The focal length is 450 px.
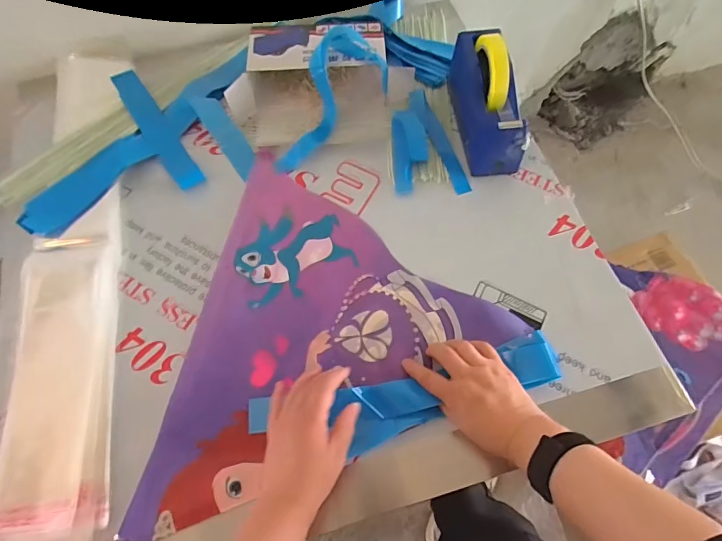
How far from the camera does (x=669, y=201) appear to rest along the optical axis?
1.175 metres

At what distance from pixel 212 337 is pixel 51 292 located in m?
0.212

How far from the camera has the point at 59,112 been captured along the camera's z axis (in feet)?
2.314

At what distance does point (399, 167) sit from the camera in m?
0.663

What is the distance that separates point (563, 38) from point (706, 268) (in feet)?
2.276

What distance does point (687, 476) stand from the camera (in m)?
0.848

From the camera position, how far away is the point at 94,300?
1.870 feet

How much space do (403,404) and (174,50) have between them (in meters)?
0.707

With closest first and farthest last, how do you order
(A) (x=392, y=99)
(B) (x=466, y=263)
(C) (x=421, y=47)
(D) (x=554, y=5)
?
1. (B) (x=466, y=263)
2. (A) (x=392, y=99)
3. (C) (x=421, y=47)
4. (D) (x=554, y=5)

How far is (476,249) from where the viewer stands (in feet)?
2.091

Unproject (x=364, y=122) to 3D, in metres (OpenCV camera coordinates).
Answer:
(0.005, -0.232, 0.704)

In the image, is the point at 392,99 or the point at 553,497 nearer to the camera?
the point at 553,497

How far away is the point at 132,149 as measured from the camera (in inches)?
27.16

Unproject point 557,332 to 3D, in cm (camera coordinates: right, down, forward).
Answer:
(24.5, 7.7, 56.3)

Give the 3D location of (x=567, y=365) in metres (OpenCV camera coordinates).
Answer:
(0.247, 0.114, 0.540)

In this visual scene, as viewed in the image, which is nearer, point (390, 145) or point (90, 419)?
point (90, 419)

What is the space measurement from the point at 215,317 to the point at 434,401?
28.5 cm

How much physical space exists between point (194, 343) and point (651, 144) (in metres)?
1.273

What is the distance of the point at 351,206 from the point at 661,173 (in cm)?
98.5

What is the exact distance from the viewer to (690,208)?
1.162 metres

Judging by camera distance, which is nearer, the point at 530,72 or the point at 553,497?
the point at 553,497

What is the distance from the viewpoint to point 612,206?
119.6 cm

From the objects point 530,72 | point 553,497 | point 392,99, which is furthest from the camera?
point 530,72
